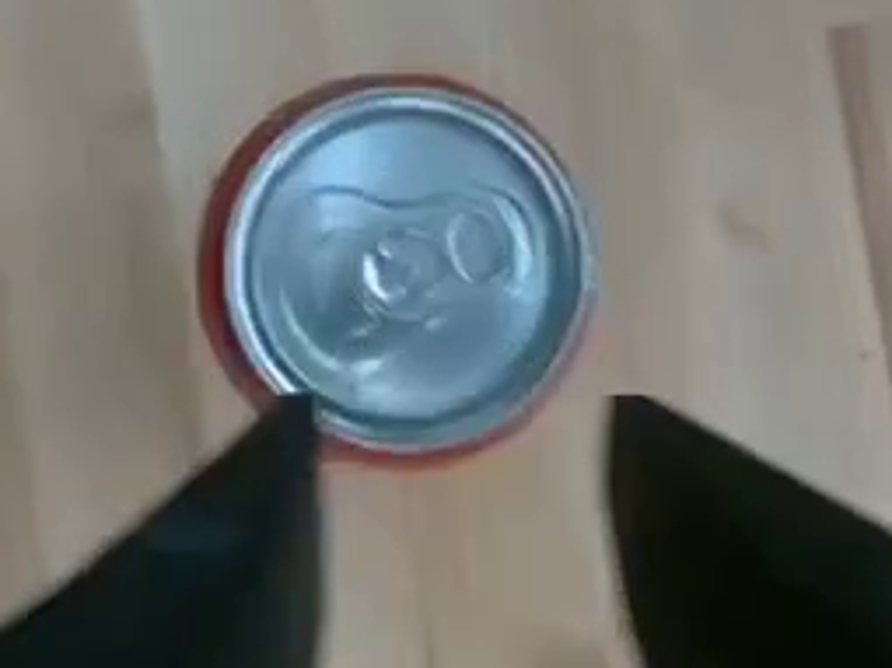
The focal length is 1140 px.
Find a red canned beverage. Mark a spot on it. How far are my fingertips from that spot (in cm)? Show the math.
Where the fingertips would meet: pixel (497, 449), depth ≈ 10.9 cm
Red canned beverage: pixel (400, 271), depth ≈ 16.8 cm
Forward = object depth − fingertip depth = 16.8 − 10.9 = 5.9 cm
Right of the fingertips ≈ -0.8 cm
Down from the fingertips ≈ -1.6 cm
Distance = √(forward² + right² + down²) = √(5.9² + (-0.8)² + (-1.6)²) = 6.2 cm
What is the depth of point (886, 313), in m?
0.30
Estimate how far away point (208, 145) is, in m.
0.29
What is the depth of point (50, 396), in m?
0.28
